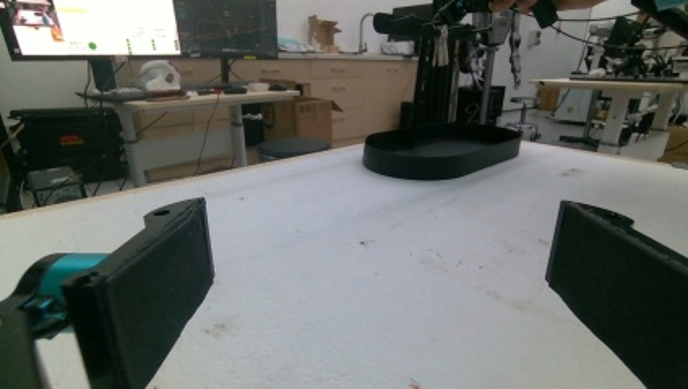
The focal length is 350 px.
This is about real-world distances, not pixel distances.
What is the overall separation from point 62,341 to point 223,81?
6.180 ft

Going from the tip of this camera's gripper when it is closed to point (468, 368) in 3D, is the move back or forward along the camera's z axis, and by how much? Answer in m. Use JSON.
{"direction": "forward", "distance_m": 0.054}

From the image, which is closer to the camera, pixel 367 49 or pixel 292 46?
pixel 292 46

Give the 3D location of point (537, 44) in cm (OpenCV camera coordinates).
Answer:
(219.2, -170.0, 395.7)

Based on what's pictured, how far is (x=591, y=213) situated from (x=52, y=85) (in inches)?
119.60

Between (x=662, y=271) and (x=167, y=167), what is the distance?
2071 mm

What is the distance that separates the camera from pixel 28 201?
142.9cm

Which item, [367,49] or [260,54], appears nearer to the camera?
[260,54]

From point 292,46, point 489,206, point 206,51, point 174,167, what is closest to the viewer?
point 489,206

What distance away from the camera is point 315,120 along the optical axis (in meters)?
2.374

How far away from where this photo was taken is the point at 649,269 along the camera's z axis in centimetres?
6.6

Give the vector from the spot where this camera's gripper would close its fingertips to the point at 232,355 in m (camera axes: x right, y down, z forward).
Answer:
(-0.065, 0.073, 0.061)

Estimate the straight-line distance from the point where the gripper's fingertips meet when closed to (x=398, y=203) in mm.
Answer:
255

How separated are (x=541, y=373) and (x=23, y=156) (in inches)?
106.52

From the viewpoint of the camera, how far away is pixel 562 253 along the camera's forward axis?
0.297 feet

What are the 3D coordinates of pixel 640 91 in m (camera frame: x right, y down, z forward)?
(1.398, -0.487, 1.650)

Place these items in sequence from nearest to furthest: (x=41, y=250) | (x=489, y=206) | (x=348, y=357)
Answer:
(x=348, y=357) < (x=41, y=250) < (x=489, y=206)

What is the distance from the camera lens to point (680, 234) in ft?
1.003

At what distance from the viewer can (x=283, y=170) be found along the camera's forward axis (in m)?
0.469

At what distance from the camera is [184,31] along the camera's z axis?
163.9 centimetres

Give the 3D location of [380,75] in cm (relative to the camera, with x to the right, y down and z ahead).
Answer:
(33.5, -110.2, 325.3)

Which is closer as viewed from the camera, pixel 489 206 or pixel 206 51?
pixel 489 206

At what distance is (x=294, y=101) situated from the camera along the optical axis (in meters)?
2.285

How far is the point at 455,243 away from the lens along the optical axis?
11.18 inches

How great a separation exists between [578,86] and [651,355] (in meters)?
2.152

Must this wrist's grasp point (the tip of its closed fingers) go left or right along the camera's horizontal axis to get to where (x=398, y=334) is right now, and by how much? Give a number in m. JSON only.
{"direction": "right", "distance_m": 0.020}

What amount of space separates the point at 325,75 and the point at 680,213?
2.745 metres
